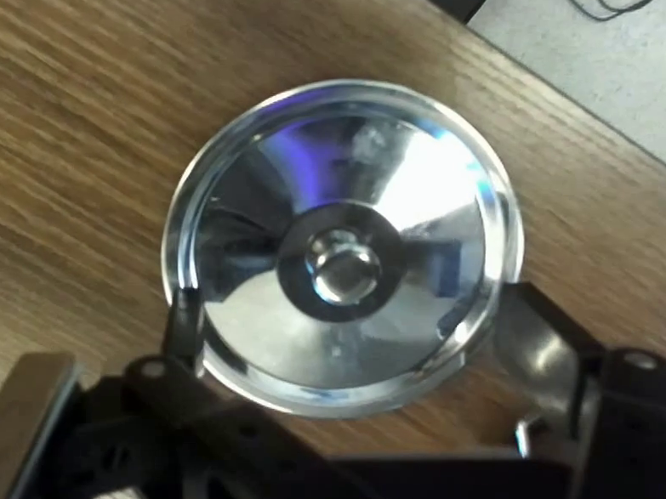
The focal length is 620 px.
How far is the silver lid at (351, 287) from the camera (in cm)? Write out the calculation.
True size ~ 9.4 cm
Edges: (301, 87), (382, 410)
Size in pixels = sqrt((382 - 301)**2 + (410 - 87)**2) = 333 px
Depth = focal length * true size / size in pixels = 620 * 9.4 / 333 = 17.5 cm
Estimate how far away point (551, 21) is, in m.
0.832
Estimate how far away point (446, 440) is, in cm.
19.0
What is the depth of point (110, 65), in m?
0.158
